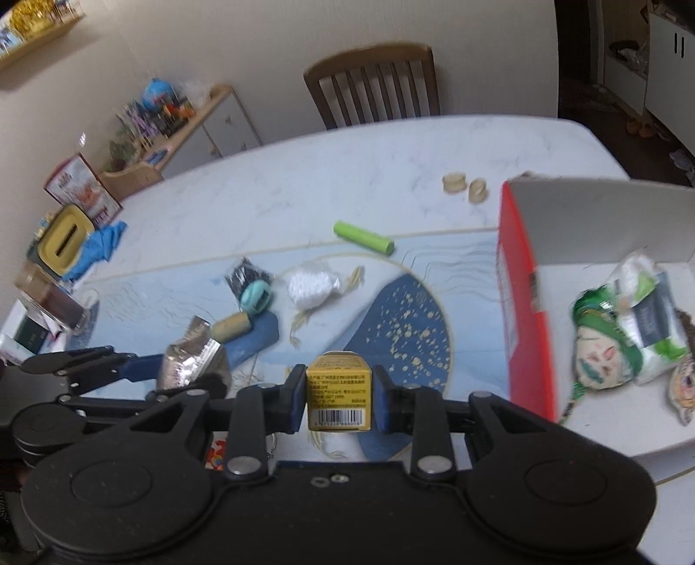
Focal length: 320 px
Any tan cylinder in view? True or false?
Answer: true
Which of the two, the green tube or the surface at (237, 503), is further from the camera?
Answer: the green tube
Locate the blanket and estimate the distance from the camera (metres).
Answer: blanket not found
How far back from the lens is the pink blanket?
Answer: no pink blanket in view
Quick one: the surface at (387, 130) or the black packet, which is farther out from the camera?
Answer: the surface at (387, 130)
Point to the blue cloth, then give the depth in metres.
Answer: (98, 252), 0.600 m
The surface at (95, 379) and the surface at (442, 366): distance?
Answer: about 0.277 m
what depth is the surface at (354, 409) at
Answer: about 0.126 m
